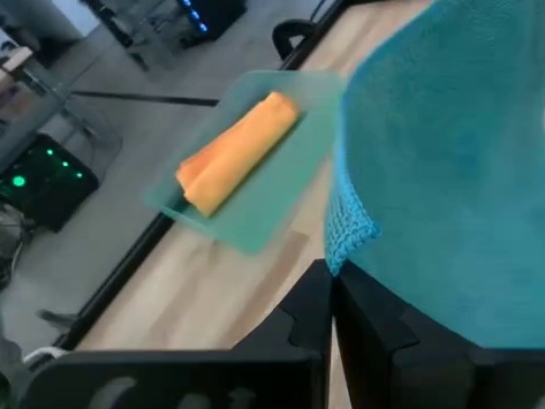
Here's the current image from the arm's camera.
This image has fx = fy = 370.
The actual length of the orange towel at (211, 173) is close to 20 centimeters.
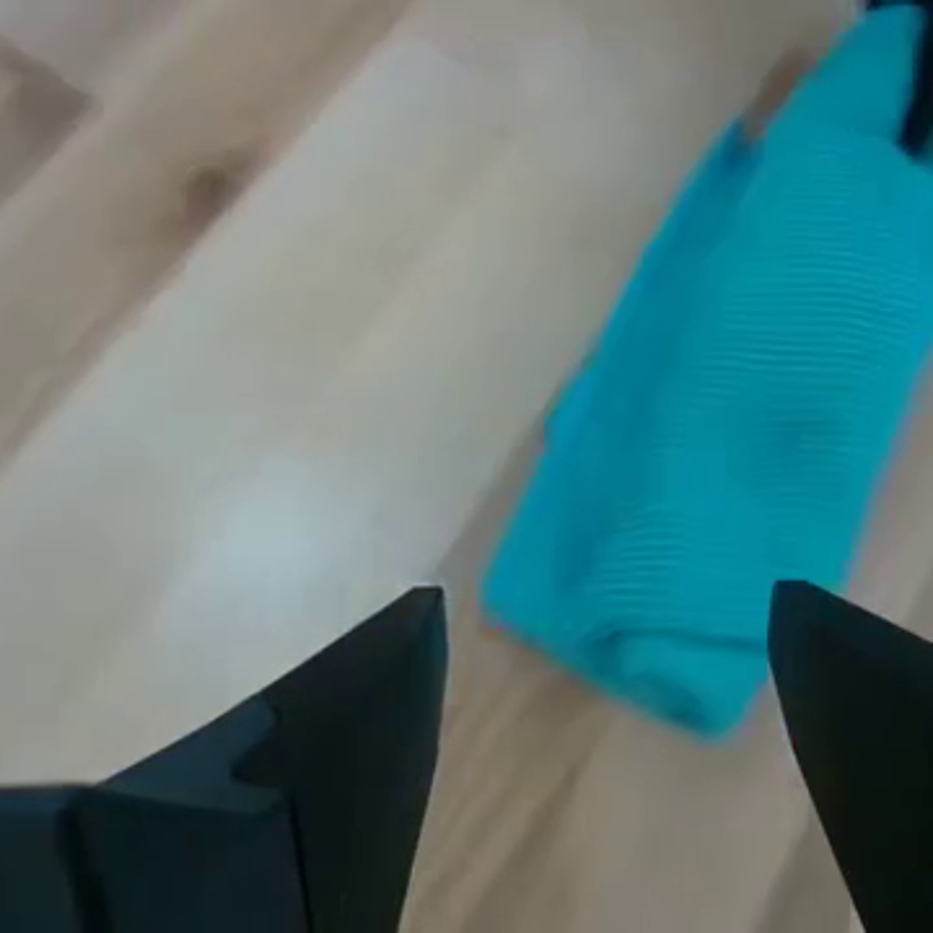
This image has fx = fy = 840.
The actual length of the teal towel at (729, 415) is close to 16 centimeters.
